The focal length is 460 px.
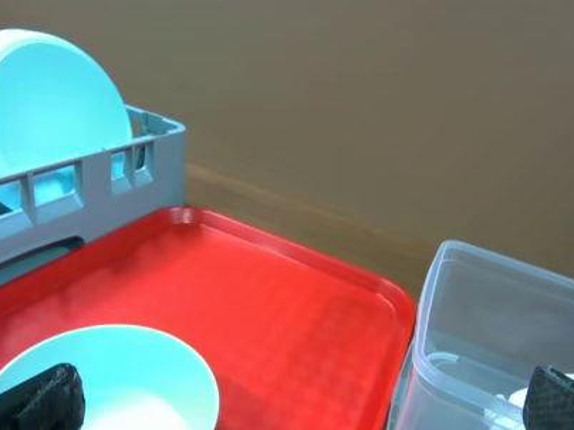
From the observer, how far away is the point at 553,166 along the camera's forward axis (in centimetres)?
52.5

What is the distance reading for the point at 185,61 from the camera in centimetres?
66.8

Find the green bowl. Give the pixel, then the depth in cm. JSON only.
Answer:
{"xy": [104, 399], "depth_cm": 29.0}

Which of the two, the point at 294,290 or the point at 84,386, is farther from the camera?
the point at 294,290

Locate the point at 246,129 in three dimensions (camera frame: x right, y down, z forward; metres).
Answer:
(-0.057, -0.122, 0.663)

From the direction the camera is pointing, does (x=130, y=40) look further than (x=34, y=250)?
Yes

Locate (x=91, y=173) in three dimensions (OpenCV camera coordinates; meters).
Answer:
(-0.173, -0.037, 0.416)

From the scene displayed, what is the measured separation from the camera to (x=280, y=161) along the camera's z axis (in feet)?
2.160

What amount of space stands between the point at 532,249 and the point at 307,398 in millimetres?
382

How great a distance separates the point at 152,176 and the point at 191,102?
22.7 centimetres

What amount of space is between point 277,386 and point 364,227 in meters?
0.323

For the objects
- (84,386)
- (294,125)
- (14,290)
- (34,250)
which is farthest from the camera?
(294,125)

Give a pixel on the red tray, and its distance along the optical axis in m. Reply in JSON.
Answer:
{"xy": [279, 298], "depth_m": 0.435}

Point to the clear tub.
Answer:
[536,318]

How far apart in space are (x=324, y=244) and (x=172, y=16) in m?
0.389

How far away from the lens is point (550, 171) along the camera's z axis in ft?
1.730

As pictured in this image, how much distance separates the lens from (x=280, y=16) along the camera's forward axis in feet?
1.949

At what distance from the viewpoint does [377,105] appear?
0.582 meters

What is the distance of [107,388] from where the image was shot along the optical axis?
0.956 ft

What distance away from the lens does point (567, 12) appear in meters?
0.475
